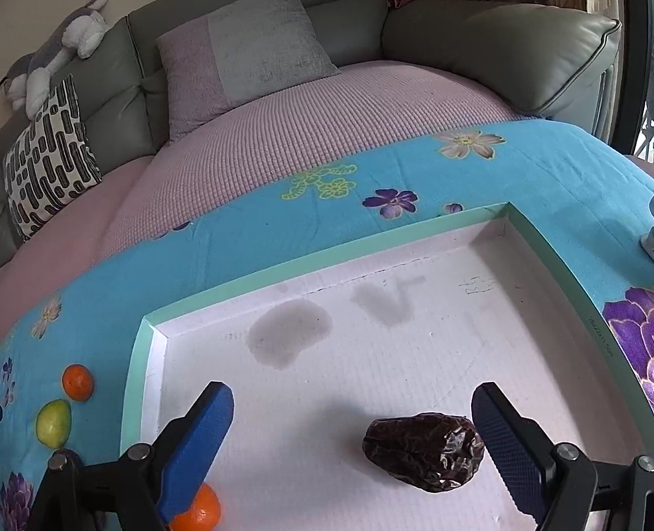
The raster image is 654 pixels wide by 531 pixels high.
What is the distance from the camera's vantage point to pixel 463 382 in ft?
0.498

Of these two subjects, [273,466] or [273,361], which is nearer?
[273,466]

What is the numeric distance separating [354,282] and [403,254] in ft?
0.127

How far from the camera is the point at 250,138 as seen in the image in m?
0.464

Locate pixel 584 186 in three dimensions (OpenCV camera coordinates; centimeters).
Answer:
(24.2, -8.5, 22.5)

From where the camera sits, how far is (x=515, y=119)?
380 millimetres

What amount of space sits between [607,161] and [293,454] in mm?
411

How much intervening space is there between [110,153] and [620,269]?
1099mm

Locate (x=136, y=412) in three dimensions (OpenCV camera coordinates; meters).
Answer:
(-0.132, 0.094, 0.172)

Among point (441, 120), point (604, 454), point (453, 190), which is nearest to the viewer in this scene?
point (604, 454)

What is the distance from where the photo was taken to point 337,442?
0.149 m

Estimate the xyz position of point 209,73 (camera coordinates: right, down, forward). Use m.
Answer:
(-0.265, -0.431, 0.585)

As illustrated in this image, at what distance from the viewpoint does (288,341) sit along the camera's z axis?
0.663 feet

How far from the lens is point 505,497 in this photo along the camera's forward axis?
0.341 feet

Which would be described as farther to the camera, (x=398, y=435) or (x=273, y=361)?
(x=273, y=361)

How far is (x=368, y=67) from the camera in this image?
24.69 inches

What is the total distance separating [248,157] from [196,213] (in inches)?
4.12

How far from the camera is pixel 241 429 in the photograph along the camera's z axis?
0.552 feet

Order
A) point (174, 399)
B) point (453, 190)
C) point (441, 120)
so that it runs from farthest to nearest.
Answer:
point (441, 120) > point (453, 190) > point (174, 399)

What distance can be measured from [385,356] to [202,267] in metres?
0.191

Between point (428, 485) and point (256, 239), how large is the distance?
238 millimetres

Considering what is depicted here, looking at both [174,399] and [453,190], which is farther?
[453,190]

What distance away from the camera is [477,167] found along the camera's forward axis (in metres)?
0.279
